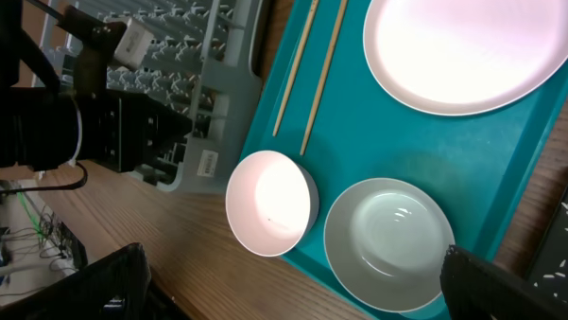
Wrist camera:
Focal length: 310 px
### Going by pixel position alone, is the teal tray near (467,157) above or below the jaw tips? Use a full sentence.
In the image, the teal tray near (467,157) is above the jaw tips.

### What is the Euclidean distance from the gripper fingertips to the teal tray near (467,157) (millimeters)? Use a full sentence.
From the end effector fingertips to the teal tray near (467,157) it is 264 mm.

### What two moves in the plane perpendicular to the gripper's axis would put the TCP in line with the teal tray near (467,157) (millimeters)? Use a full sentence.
To line the gripper up with the teal tray near (467,157) in its own frame, it should move 168 mm to the right and 60 mm down.

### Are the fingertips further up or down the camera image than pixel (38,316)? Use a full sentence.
The fingertips are further up in the camera image.

